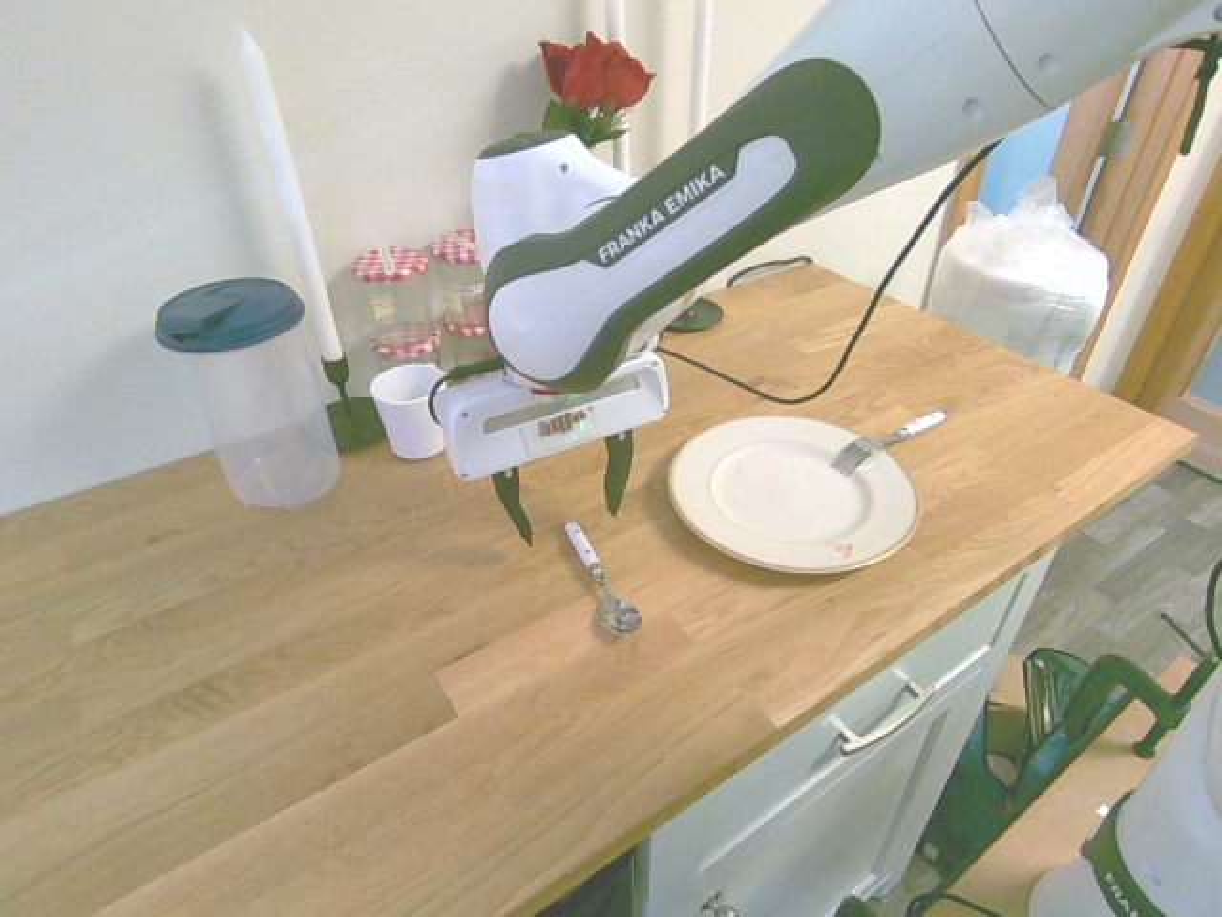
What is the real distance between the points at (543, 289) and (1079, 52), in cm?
26.6
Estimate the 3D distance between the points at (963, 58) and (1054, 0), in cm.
3.5
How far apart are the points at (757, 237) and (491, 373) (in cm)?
29.1
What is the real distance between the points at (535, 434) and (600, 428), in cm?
6.0
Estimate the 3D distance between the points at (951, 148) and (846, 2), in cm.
8.0
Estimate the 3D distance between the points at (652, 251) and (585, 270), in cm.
4.1
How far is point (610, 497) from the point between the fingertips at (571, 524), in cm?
4.5
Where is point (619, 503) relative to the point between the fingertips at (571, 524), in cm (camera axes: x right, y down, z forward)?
4.6, -2.0, -0.2
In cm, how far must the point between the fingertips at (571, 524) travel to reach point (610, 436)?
10.2
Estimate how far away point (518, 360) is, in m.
0.452
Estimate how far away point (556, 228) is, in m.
0.455
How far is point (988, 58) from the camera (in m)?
0.313
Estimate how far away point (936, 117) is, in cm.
33.1
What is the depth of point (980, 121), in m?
0.335
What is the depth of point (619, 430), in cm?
66.8
